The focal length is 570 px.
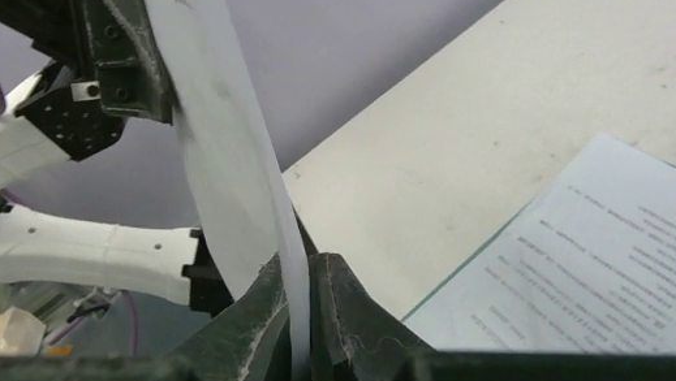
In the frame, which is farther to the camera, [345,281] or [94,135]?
[94,135]

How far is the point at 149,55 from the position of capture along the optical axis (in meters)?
0.235

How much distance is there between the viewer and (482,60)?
30.33 inches

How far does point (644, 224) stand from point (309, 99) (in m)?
0.485

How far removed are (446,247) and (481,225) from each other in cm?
4.3

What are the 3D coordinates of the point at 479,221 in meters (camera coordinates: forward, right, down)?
(0.600, 0.149, 0.033)

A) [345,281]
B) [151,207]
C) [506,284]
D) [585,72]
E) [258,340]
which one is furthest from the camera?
[151,207]

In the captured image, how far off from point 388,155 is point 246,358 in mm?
676

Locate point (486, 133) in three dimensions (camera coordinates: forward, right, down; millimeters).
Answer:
(679, 176, -68)

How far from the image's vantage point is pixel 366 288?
62.2 centimetres

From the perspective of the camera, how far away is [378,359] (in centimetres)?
7.7

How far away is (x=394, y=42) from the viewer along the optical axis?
842 mm

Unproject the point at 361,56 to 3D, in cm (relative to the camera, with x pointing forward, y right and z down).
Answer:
(83.3, 3.4, -19.7)

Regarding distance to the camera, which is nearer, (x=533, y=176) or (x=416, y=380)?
(x=416, y=380)

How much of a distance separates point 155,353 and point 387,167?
1.267ft

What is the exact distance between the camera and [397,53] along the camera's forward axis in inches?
33.63

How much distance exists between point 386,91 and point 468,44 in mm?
133

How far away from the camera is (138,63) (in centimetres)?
26.2

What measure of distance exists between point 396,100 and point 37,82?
51.6cm

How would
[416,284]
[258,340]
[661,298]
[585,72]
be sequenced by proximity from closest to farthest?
[258,340]
[661,298]
[416,284]
[585,72]

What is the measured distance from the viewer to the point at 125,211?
0.825 m

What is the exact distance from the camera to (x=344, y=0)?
780mm

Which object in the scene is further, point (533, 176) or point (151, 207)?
point (151, 207)
